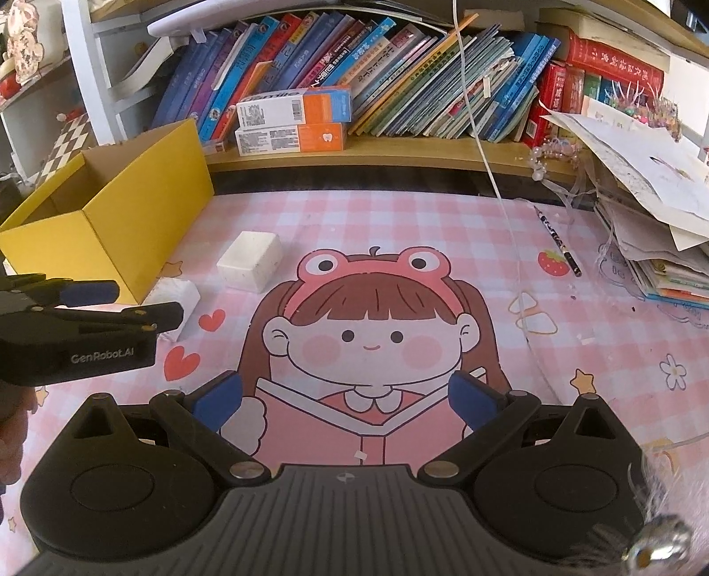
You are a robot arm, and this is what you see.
(1) Need to know the nearer one: point (97, 414) or point (209, 112).
A) point (97, 414)
B) point (209, 112)
Solution: A) point (97, 414)
(2) What's the range from the camera to point (298, 154)?
A) 3.5 inches
B) 15.7 inches
C) 33.4 inches
D) 7.4 inches
Solution: B) 15.7 inches
(3) am i right that point (381, 216) is further from camera than point (295, 170)
A) No
B) Yes
Solution: A) No
(4) What's the depth of point (430, 338) in this frame?
A) 16.9 inches
B) 5.4 inches
C) 3.1 inches
D) 9.5 inches
Solution: D) 9.5 inches
(5) Estimate the distance from the camera to point (187, 92).
A) 7.8 inches
B) 15.4 inches
Solution: B) 15.4 inches
(6) Give me the direct distance from point (298, 154) to point (97, 414).
A) 15.6 inches
B) 10.9 inches
C) 5.3 inches
D) 7.6 inches
Solution: A) 15.6 inches
(7) What distance is there between point (187, 92) and point (209, 112)?
A) 2.1 inches
B) 3.8 inches
Solution: A) 2.1 inches
(8) Not the pixel distance, the real one: how far is point (381, 216) from point (430, 338)?
A) 2.0 inches
B) 6.5 inches
C) 2.9 inches
D) 4.4 inches
Solution: B) 6.5 inches
